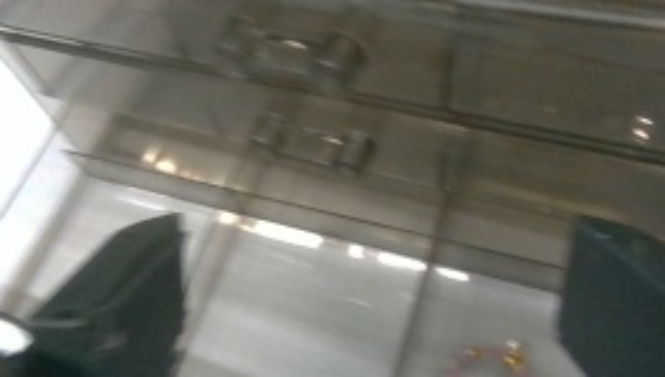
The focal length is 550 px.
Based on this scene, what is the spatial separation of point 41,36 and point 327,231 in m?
0.111

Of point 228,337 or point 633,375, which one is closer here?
point 633,375

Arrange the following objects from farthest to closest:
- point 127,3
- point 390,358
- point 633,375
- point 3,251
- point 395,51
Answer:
point 3,251
point 390,358
point 127,3
point 395,51
point 633,375

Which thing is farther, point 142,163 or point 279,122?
point 142,163

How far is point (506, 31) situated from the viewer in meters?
0.109

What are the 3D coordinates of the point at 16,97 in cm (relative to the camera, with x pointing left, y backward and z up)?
(15.3, -26.3, 4.4)

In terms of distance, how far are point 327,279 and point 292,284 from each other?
12 mm

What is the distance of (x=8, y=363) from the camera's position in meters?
0.059

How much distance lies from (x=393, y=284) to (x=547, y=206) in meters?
0.058

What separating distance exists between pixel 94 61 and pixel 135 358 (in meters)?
0.124

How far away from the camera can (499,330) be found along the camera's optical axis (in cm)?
17.0

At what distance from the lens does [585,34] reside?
0.103 meters

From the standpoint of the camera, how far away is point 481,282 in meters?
0.178

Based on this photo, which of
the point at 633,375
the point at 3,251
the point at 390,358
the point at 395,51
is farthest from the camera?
the point at 3,251

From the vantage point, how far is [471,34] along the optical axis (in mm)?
112

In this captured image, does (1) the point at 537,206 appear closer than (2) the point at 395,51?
No

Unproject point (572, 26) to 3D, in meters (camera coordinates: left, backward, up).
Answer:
(-0.044, -0.103, 0.029)

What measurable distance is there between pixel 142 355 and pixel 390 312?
11.5cm

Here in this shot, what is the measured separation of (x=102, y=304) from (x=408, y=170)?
0.103 meters

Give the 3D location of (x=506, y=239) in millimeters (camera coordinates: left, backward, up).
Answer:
(-58, -184, -17)

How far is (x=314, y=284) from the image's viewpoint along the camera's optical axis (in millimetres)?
187

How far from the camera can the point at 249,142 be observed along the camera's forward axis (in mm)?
168

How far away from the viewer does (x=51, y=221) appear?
0.219 meters
